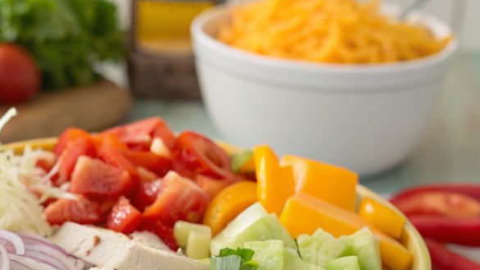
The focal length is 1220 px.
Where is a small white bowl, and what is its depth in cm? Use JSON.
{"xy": [318, 99], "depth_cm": 76.2}
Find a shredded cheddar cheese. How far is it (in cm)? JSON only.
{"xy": [325, 27], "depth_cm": 78.5}
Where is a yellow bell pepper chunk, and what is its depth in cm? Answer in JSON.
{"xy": [339, 226], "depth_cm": 54.8}
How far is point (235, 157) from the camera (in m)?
0.616
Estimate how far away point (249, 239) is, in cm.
53.7
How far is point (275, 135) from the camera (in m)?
0.791
